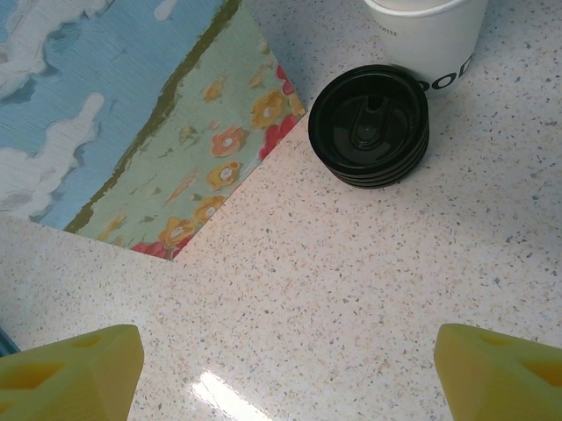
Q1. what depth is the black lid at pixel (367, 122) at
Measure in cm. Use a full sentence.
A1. The distance between the lens and the black lid at pixel (367, 122) is 27.4 cm.

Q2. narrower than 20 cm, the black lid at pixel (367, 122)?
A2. yes

